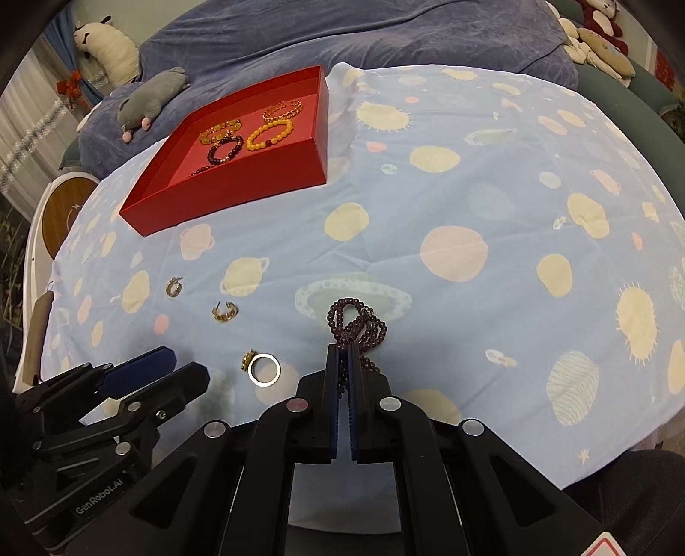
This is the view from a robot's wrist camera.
Looking through the camera, point 508,347 is about 13.2 centimeters away.
From the camera, point 252,282 is more distant than point 288,353 by 3.0 centimeters.
The estimated depth of point 222,440 from the camera is 6.0 centimeters.
Point 245,243 is at a depth of 20.8 centimeters.
Looking at point 155,433 and point 492,182, the one further back is point 492,182.
The straight-line distance between point 288,353 and point 245,243 is 10.3 centimeters.
